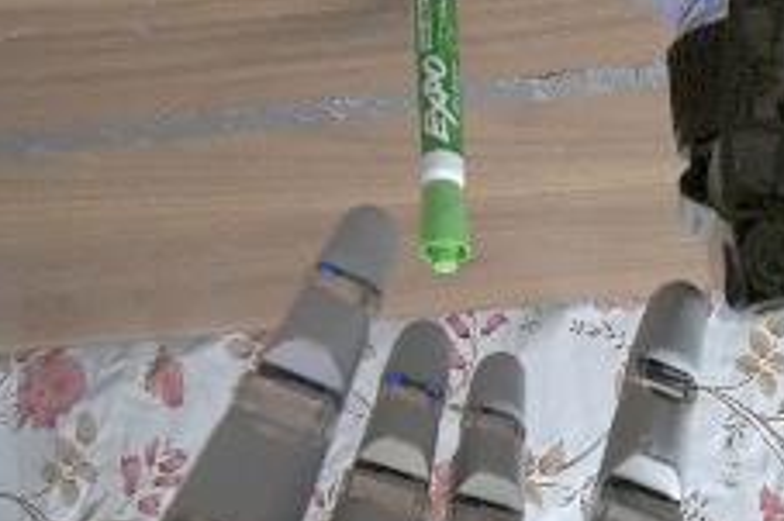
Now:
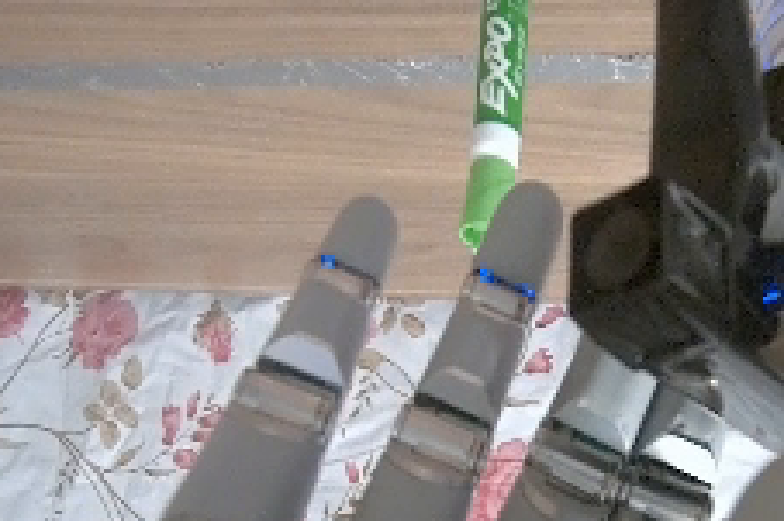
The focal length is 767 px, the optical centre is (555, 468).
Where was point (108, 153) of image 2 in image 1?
[53, 215]
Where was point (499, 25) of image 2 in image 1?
[433, 63]
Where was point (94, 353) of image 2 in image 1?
[44, 414]
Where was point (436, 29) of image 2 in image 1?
[368, 69]
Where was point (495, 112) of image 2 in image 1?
[439, 139]
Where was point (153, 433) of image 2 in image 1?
[114, 484]
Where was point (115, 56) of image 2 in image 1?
[60, 123]
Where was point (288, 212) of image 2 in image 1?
[233, 252]
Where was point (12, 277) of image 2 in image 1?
out of view
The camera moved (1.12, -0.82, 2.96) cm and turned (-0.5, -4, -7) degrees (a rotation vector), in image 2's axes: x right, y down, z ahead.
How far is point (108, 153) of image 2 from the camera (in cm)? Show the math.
Match in image 1: (53, 215)
Lens distortion: small, but non-square pixels can throw off triangulation
Depth by eye ≈ 43.4 cm
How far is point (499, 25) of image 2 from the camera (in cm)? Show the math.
Match in image 1: (433, 63)
Lens distortion: small, but non-square pixels can throw off triangulation
Depth by eye ≈ 25.8 cm
